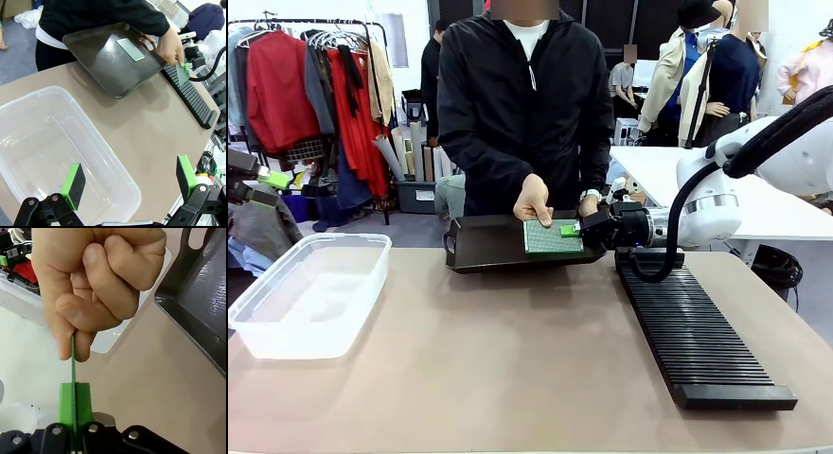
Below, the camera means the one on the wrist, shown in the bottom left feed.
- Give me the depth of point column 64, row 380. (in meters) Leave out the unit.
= 2.009
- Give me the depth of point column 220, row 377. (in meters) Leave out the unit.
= 0.304
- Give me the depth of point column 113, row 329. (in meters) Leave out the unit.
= 0.624
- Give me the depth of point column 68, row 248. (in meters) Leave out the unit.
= 0.166
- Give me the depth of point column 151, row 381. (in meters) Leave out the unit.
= 0.438
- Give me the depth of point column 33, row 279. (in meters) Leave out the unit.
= 1.948
